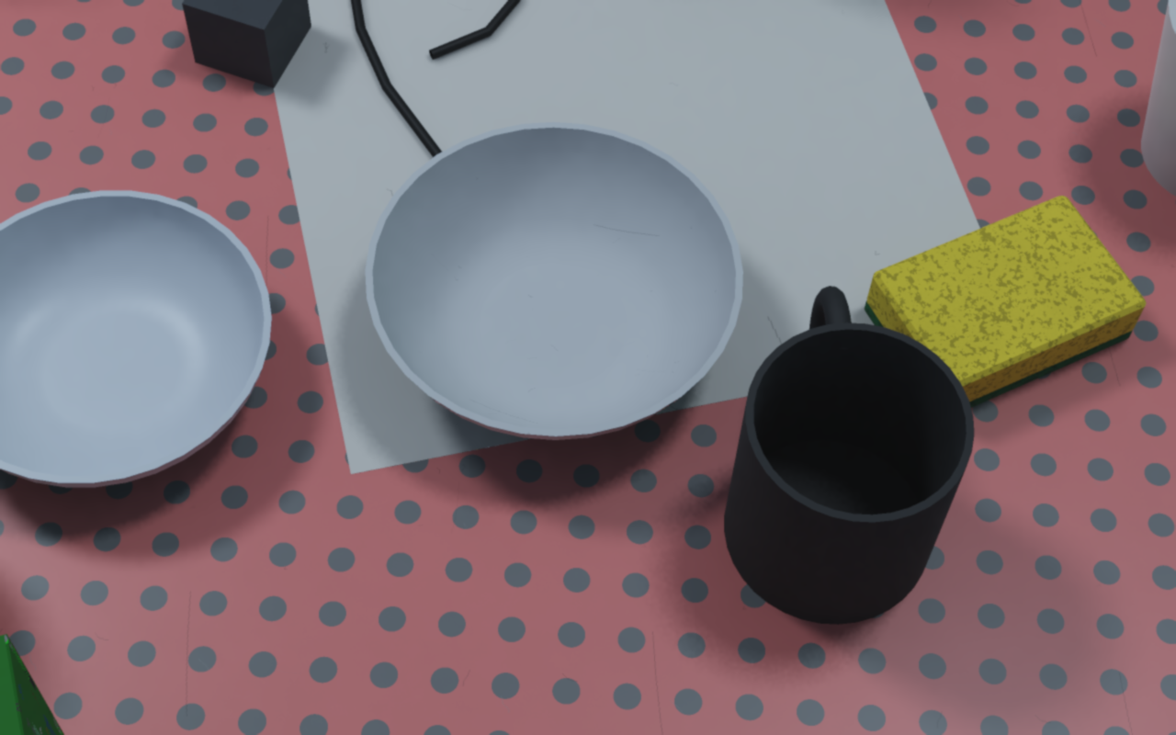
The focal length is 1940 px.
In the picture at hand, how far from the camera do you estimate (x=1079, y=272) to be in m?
0.83

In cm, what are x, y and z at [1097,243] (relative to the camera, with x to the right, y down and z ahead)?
(22.0, -5.3, 83.5)

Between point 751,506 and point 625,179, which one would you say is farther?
point 625,179

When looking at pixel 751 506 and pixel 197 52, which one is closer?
pixel 751 506

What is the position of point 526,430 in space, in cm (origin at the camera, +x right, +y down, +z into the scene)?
(-2.4, 2.5, 76.0)

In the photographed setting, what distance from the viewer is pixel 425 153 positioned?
88.5cm

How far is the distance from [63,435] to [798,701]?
31.9cm

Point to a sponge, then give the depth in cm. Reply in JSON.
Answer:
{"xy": [1011, 299], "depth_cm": 81.9}

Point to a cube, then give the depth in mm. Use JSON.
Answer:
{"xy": [247, 35], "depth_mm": 876}

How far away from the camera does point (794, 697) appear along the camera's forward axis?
754mm

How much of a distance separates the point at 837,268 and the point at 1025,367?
0.10m

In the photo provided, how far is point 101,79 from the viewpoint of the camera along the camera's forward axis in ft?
2.96

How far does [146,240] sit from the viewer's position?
83.5 cm

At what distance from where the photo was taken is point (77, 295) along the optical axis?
83.4cm

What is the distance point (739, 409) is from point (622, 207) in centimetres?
10.5

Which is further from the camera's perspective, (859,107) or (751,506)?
(859,107)

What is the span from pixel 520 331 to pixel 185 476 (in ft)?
0.50

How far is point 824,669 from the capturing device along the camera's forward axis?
2.494ft

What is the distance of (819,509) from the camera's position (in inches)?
27.36
